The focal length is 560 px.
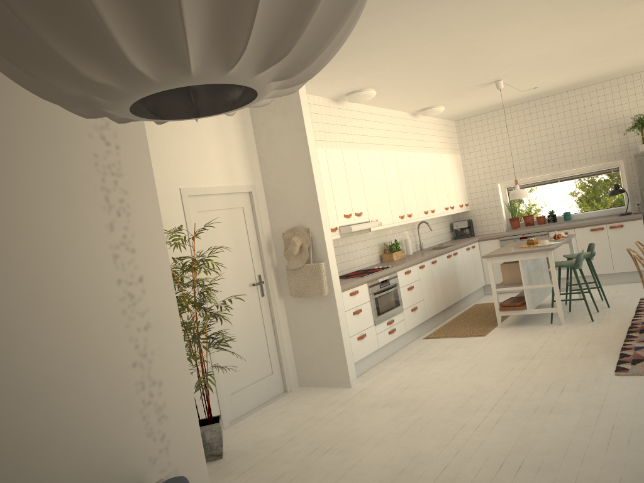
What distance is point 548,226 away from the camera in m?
8.61

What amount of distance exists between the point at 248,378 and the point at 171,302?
9.93ft

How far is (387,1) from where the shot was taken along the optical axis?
3.67 meters

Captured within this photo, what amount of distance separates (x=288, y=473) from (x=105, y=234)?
89.5 inches

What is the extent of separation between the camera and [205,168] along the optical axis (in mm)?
4875

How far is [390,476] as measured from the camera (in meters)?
3.27

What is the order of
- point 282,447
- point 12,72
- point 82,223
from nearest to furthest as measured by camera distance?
point 12,72 → point 82,223 → point 282,447

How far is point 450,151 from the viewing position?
9057 mm

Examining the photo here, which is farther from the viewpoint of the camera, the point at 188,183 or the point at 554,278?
the point at 554,278

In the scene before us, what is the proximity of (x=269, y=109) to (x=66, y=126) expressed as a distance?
358 centimetres

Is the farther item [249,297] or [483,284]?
[483,284]

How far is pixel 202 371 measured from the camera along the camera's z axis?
405cm

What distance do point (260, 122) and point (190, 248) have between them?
1537mm

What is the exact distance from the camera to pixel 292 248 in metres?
5.21

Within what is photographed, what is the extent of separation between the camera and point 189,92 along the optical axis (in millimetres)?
863

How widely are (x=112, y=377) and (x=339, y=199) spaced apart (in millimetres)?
4279

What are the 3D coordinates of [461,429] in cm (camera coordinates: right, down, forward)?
(95, 130, 377)

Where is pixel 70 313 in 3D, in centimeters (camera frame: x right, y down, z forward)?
(-82, 25, 181)

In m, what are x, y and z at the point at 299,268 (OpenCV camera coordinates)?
(-0.22, 0.30, 5.26)

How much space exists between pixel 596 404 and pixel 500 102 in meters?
5.65

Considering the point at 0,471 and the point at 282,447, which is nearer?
the point at 0,471

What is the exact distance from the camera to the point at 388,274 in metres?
6.22

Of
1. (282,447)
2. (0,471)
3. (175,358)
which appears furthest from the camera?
(282,447)
